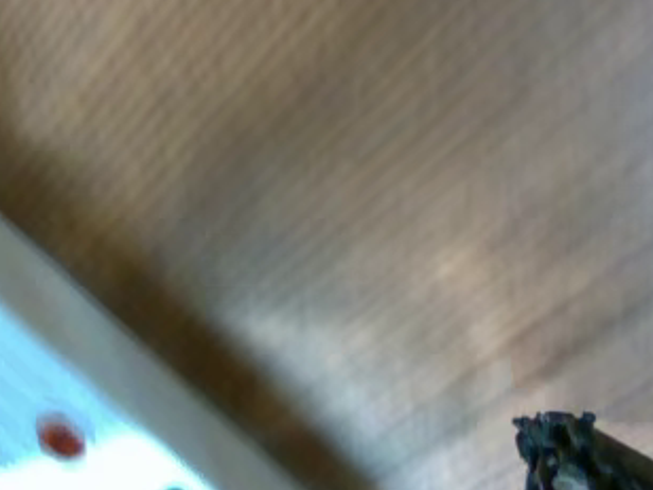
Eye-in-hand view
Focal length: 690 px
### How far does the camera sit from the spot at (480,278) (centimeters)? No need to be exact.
11 cm

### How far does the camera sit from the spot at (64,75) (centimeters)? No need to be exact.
10 cm

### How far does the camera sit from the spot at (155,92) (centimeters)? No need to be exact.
10 cm

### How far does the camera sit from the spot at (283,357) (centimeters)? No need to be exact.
11 cm

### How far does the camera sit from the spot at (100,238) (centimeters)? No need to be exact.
11 cm

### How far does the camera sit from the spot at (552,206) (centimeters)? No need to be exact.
10 cm

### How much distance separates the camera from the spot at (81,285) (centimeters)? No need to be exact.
11 cm

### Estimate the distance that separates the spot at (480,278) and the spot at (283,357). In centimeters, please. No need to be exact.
3 cm

